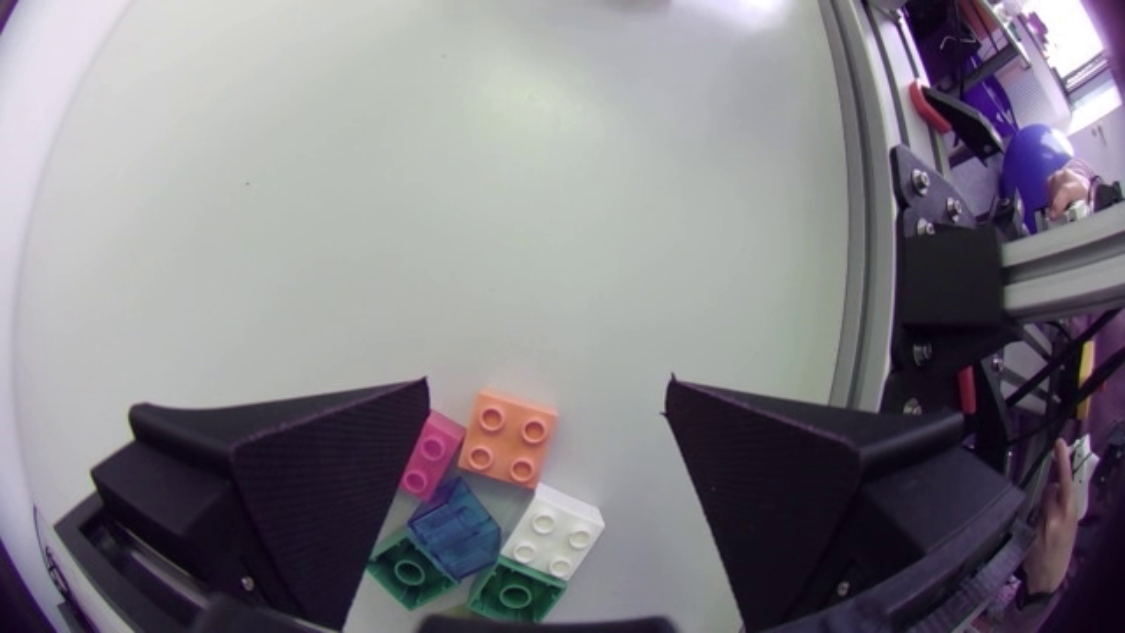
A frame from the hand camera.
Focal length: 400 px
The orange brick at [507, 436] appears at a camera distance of 14.0 centimeters.
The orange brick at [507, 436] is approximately 3.1 centimeters in width.
